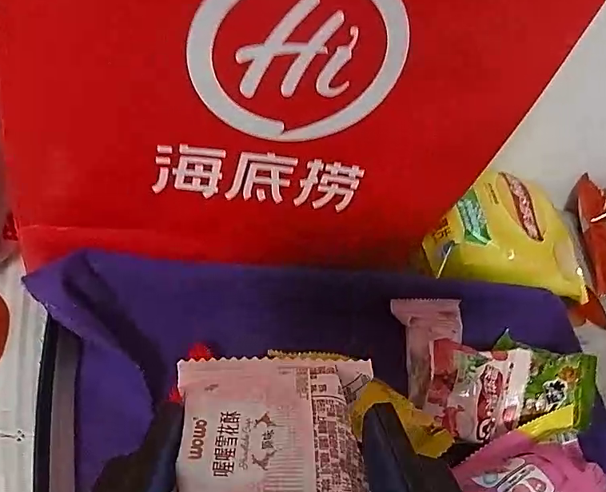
the spot at pixel (186, 8)-the spot at pixel (248, 108) closer to camera: the spot at pixel (186, 8)
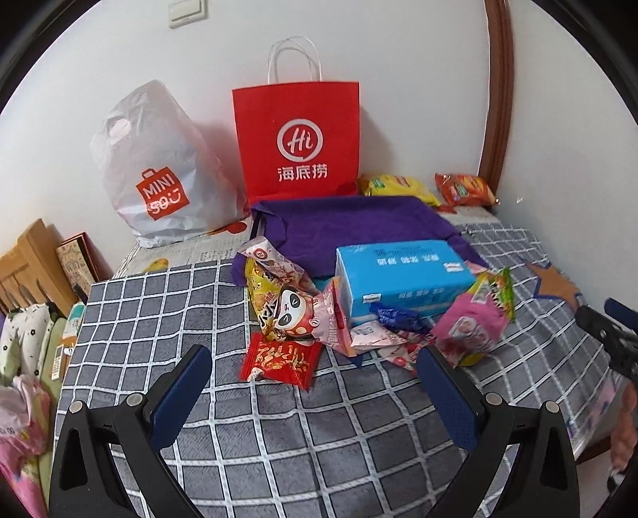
the spot at pixel (491, 388)-the spot at pixel (482, 358) closer to camera: the spot at pixel (491, 388)
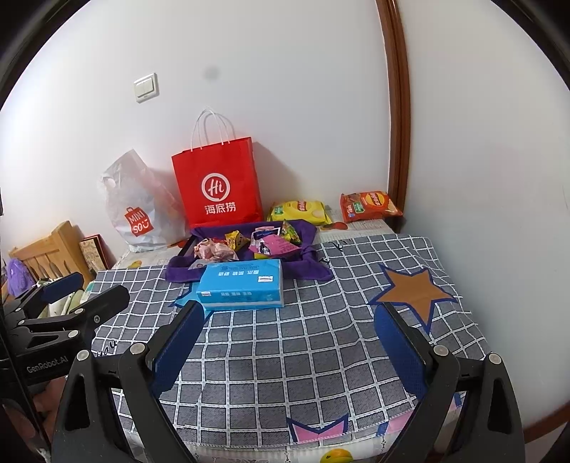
the spot at pixel (237, 321)-the spot at pixel (107, 226) closer to camera: the spot at pixel (237, 321)
